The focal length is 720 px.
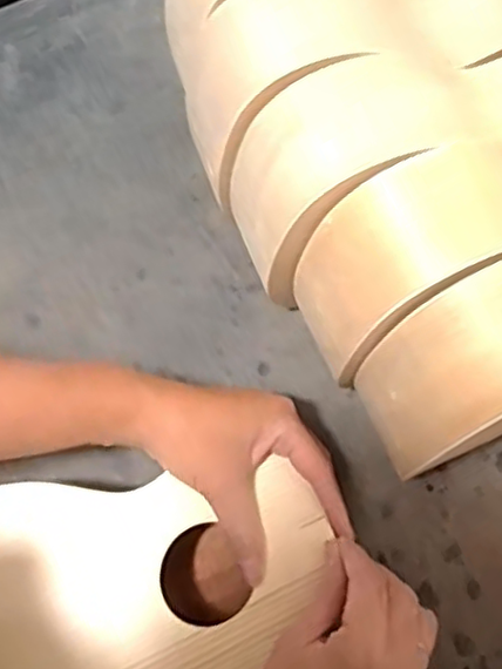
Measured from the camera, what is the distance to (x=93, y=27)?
660mm

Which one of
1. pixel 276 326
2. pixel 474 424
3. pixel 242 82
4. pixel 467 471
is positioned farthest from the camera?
pixel 276 326

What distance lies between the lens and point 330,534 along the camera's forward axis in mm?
471

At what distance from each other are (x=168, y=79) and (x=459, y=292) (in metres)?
0.394

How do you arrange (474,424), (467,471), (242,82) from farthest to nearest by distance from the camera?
(467,471) → (242,82) → (474,424)

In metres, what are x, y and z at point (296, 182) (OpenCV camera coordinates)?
(0.027, -0.088, 0.403)

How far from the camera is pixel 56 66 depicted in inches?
25.95

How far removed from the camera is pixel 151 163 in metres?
0.626

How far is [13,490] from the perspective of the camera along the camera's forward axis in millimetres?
488

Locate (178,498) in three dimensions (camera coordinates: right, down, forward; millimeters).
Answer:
(-43, 101, 480)

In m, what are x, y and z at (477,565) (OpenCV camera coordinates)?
(0.161, 0.158, 0.508)

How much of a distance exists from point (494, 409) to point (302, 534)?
0.176 m

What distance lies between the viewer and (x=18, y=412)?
0.423m

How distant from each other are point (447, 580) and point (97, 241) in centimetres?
37.8

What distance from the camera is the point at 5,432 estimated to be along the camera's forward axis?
0.427 m

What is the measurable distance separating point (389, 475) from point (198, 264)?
8.97 inches

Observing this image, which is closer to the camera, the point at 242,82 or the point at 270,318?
the point at 242,82

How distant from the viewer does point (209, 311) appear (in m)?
0.588

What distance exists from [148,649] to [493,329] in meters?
0.282

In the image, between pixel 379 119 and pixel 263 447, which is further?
pixel 263 447

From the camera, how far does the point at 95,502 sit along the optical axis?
1.586 feet

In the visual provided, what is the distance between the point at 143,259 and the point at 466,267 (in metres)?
0.316
